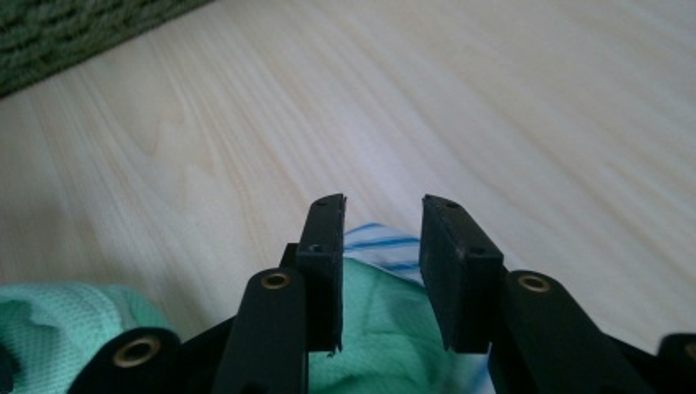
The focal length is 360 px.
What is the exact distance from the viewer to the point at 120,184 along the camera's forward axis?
18.9 centimetres

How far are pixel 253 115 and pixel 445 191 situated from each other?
11.3 cm

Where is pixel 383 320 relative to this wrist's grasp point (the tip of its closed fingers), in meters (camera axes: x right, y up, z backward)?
(0.006, -0.046, -0.039)

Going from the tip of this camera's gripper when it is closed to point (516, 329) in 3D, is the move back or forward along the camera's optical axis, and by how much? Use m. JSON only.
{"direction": "back", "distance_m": 0.052}

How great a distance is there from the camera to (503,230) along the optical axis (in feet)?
0.541

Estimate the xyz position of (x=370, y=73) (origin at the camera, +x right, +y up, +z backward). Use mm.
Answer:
(13, 72, -208)

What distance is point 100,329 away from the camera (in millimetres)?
137

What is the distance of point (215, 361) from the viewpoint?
6.3cm

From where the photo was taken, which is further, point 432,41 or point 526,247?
point 432,41

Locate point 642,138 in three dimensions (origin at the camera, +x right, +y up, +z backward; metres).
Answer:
(0.150, 0.029, -0.180)

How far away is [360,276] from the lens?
0.158 m

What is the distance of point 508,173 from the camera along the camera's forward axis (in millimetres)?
177

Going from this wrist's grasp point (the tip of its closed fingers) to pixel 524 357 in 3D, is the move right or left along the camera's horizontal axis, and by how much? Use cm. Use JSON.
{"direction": "right", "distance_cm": 1.9}

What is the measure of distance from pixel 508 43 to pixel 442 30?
0.129 ft

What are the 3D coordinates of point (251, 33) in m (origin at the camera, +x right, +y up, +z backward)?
(-0.061, 0.105, -0.228)

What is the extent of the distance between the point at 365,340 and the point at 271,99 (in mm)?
139

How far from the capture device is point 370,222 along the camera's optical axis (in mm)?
170

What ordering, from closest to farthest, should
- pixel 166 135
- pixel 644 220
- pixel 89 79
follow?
1. pixel 644 220
2. pixel 166 135
3. pixel 89 79

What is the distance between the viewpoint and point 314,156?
0.187 metres

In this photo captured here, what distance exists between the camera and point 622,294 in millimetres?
151

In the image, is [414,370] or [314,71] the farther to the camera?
[314,71]

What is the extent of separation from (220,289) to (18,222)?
11.9cm

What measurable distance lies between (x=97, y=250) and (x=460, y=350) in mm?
178

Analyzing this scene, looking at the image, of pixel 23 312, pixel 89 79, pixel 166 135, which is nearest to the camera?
pixel 23 312

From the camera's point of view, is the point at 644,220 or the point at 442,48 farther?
the point at 442,48

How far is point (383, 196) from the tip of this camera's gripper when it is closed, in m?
0.064

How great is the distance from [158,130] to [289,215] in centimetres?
9.6
